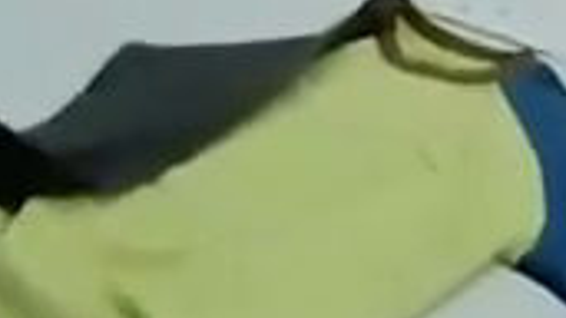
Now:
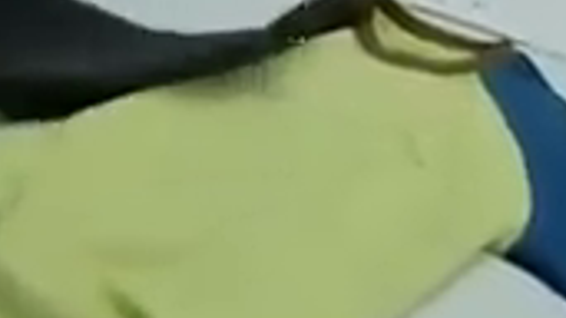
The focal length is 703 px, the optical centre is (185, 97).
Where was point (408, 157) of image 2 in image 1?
[424, 165]
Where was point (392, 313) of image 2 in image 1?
out of view
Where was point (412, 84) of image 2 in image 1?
[430, 93]
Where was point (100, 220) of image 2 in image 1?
[111, 222]
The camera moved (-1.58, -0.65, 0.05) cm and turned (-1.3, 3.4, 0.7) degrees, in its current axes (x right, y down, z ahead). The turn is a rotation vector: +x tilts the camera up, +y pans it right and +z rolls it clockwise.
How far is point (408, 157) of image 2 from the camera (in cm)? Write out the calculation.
Match in image 1: (424, 165)
Lens distortion: too large to triangulate
Depth by eye ≈ 41.0 cm
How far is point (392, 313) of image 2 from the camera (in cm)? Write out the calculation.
Match in image 1: out of view, so can't triangulate
Depth by eye ≈ 30.5 cm
